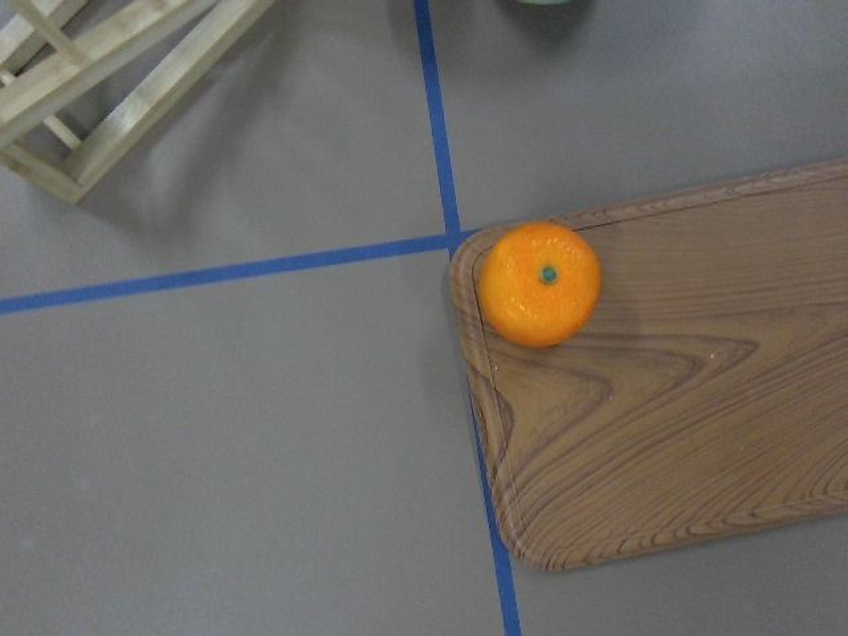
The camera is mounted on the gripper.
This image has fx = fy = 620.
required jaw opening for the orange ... 7 centimeters.
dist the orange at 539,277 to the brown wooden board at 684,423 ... 14 centimeters.
